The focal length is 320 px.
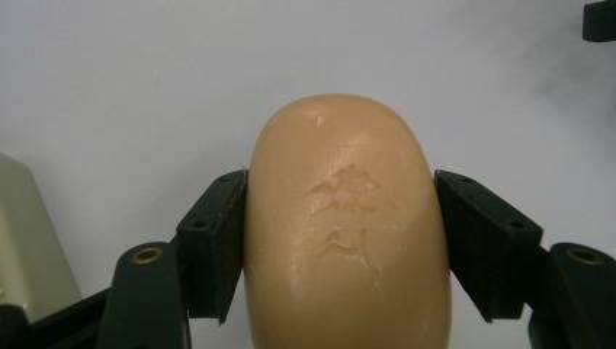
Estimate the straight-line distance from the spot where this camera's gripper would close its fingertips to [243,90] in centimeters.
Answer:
13.0

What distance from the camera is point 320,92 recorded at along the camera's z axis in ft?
0.709

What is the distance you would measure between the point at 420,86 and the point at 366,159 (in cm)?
16.4

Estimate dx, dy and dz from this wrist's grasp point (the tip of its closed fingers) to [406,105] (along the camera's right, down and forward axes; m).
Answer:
(0.057, -0.055, 0.101)

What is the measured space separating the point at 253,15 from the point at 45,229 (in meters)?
0.200

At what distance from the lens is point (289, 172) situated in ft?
0.278

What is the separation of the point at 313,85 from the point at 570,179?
17.4cm

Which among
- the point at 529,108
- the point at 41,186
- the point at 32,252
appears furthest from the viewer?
the point at 529,108

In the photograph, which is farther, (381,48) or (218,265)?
(381,48)

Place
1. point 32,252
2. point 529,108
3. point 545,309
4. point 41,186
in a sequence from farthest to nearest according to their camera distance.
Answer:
point 529,108
point 41,186
point 32,252
point 545,309

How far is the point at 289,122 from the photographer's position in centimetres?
9.3

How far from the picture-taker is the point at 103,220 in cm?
16.7

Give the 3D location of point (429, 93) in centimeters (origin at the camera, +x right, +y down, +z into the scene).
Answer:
(8.5, -5.7, 22.1)

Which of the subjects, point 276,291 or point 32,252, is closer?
point 276,291

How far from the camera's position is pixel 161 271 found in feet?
0.201

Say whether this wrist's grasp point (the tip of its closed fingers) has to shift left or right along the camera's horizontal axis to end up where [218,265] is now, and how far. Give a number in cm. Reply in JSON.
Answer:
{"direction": "left", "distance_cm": 3.0}

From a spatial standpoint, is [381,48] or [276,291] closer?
[276,291]

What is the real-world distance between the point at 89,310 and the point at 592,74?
0.331 m

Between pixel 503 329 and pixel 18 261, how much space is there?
0.709 ft

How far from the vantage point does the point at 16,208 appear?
0.143 metres

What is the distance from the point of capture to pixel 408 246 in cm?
7.8

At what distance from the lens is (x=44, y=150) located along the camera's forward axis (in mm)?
184

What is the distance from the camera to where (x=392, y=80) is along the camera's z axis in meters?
0.225

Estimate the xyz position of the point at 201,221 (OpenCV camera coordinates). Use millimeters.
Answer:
(-24, 11, 71)

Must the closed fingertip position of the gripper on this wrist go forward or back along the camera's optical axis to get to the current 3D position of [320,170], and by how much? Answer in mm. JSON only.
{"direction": "back", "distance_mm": 30}

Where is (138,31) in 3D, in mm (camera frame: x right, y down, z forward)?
(-127, -108, 235)

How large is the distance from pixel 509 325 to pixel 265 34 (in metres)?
0.240
